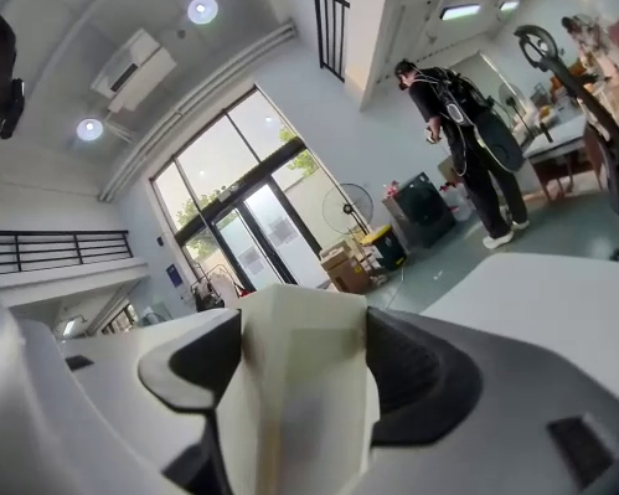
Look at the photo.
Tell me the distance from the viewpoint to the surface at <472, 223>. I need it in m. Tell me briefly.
Looks like 1.88 m.

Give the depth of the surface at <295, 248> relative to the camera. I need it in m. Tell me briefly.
Roughly 3.46 m.

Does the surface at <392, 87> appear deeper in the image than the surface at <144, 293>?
No

